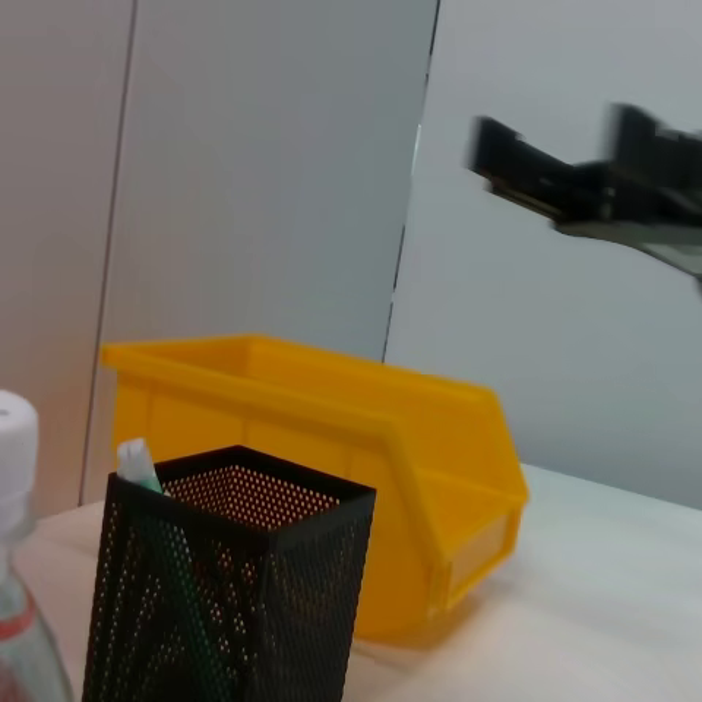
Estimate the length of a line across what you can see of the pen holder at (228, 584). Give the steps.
Physical size ~ 9.6 cm
Edges: (99, 566), (357, 598)
Size in pixels = sqrt((357 - 99)**2 + (598 - 566)**2) = 260 px
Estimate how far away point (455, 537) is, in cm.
45.9
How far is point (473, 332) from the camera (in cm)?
95.5
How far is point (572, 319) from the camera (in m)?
0.94
